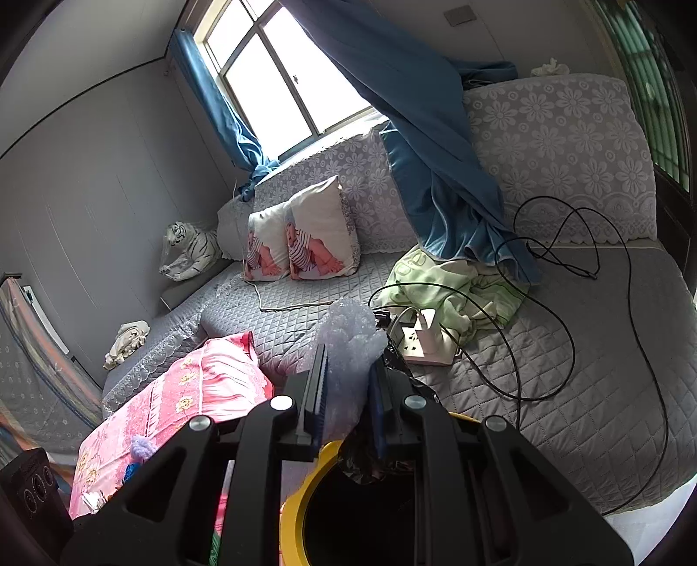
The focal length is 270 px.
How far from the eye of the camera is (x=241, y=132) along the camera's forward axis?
1.641 m

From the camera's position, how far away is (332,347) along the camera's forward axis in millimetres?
109

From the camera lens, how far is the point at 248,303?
113.5cm

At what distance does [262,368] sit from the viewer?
720 mm

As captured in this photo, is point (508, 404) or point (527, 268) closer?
point (508, 404)

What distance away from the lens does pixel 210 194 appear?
229.6 centimetres

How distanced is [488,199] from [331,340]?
1.978ft

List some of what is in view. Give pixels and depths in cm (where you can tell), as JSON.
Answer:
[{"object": "bag", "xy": [370, 456]}, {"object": "netting", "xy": [348, 335], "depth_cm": 11.1}]

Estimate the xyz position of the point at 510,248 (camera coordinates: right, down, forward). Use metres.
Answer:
(0.344, -0.073, 0.489)

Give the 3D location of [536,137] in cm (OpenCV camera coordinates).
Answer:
(49.5, -38.2, 49.4)

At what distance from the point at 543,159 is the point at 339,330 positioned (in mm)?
726

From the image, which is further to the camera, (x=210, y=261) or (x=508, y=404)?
(x=210, y=261)

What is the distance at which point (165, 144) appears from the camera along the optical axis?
6.212 feet

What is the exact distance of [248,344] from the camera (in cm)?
72.2

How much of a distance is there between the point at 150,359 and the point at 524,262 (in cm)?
175.3

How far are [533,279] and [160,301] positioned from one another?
8.566 feet

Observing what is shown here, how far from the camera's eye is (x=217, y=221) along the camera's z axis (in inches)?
89.24

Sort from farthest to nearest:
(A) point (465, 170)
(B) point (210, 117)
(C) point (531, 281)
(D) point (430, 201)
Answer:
(B) point (210, 117)
(D) point (430, 201)
(A) point (465, 170)
(C) point (531, 281)
